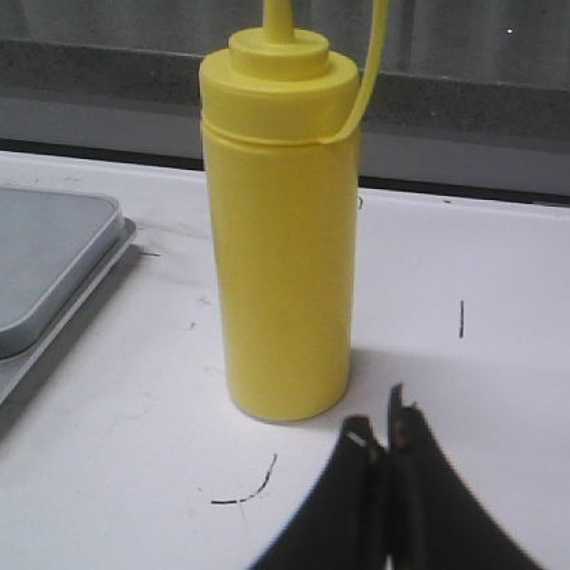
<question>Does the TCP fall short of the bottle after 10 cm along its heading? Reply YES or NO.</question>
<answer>YES</answer>
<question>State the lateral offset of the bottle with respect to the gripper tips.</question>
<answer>3.7 cm left</answer>
